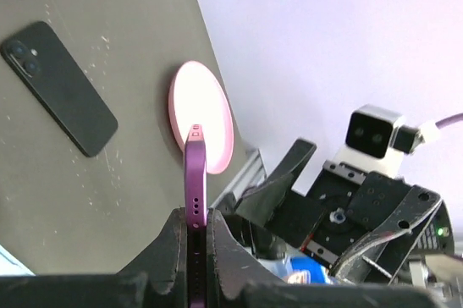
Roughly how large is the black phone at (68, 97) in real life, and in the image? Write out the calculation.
Real size ~ 14.7 cm
Opposite edges: (19, 31), (104, 145)
Size in the image = sqrt((104 - 19)**2 + (145 - 31)**2) = 142 px
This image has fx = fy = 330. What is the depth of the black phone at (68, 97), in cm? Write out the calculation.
Depth = focal length * real size / size in the image = 330 * 14.7 / 142 = 34.2 cm
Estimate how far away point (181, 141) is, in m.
0.523
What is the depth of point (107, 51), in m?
0.440
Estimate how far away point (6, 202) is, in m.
0.299
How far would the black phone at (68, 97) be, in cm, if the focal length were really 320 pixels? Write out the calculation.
Depth = focal length * real size / size in the image = 320 * 14.7 / 142 = 33.1 cm
